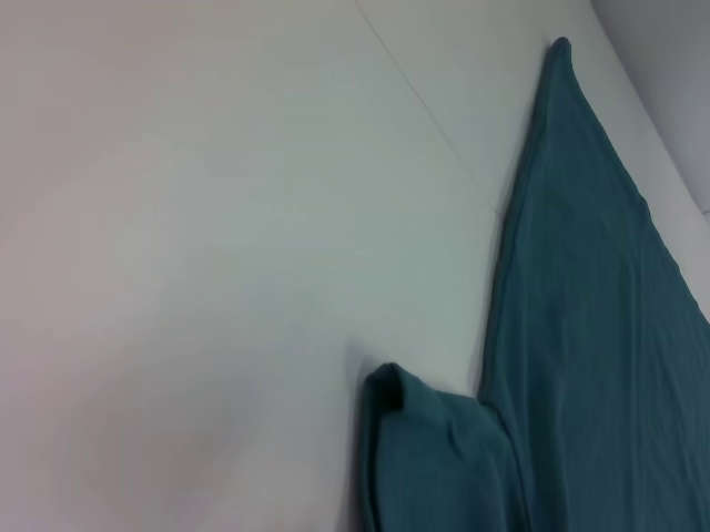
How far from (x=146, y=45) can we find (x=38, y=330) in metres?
0.099

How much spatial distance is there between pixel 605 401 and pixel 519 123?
193mm

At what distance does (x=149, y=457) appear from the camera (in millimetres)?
158

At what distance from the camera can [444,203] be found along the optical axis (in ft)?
1.083

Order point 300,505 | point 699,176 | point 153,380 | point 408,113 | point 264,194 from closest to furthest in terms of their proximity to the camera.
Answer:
point 153,380 < point 300,505 < point 264,194 < point 408,113 < point 699,176

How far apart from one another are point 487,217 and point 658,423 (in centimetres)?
21.6

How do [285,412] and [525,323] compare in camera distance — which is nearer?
[285,412]

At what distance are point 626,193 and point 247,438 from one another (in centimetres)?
52.9

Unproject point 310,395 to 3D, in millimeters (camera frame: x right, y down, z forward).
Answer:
(-11, 38, 208)

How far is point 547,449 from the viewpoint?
296 millimetres

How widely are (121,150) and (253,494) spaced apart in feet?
0.322

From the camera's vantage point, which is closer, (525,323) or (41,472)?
(41,472)

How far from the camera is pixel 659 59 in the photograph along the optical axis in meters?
0.857

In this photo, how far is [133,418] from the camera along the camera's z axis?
15.8cm

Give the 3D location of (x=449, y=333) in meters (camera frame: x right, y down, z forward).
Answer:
(0.044, 0.027, 0.292)

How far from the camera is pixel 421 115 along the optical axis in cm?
34.4

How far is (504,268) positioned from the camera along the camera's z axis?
352mm

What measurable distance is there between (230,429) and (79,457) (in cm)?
4.3

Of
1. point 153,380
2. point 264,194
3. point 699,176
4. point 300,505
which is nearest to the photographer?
point 153,380

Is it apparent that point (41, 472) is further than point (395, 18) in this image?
No

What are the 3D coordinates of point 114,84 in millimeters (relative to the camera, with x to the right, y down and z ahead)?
(-64, -52, 189)

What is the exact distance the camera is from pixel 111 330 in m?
0.161

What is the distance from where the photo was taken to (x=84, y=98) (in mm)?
179
